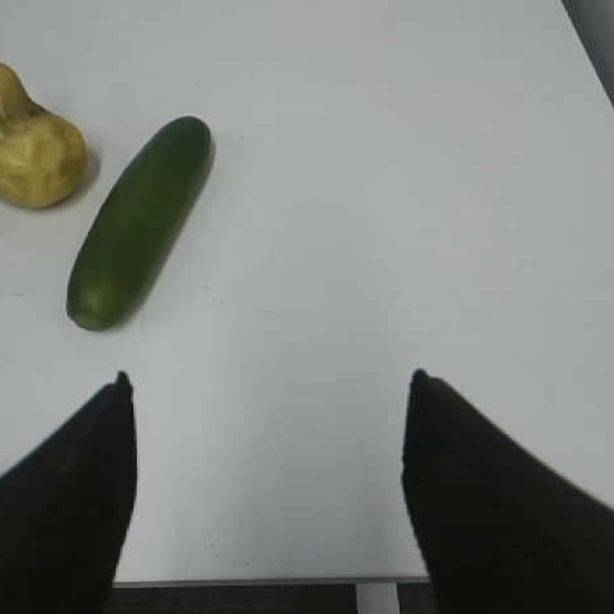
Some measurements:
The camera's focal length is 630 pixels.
Query: Would the cucumber sit on the right once the photo is rotated through 180 degrees? Answer in JSON.
Result: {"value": "yes"}
Query: If a line-scan sensor read this frame column by column starting from the right edge, which would it capture first, the cucumber or the pear? Answer in JSON.
Result: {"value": "the cucumber"}
Query: Which half of the photo could you skip when looking for the pear, left or right? Answer in JSON.
Result: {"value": "right"}
